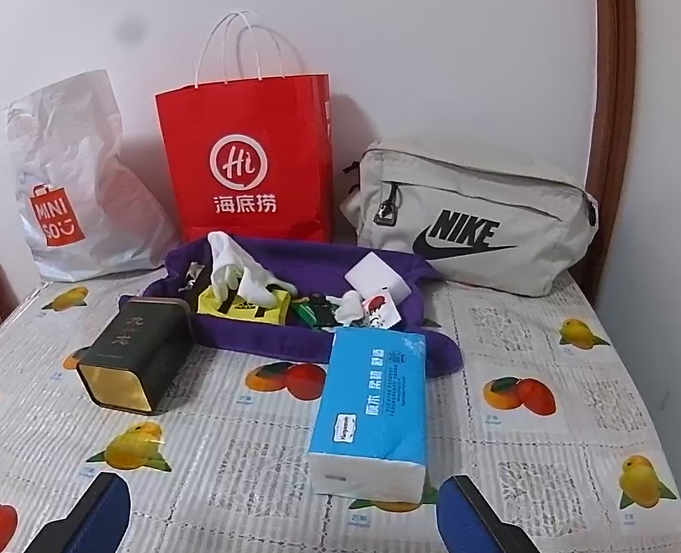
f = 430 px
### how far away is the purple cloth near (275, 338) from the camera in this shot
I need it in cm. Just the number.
45.3

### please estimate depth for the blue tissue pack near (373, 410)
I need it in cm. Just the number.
31.8

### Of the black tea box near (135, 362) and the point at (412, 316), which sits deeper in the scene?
point at (412, 316)

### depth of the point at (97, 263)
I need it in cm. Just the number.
59.1

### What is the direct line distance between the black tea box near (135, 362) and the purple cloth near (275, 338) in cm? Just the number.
15.1

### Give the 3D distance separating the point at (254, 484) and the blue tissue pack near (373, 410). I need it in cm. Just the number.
11.7

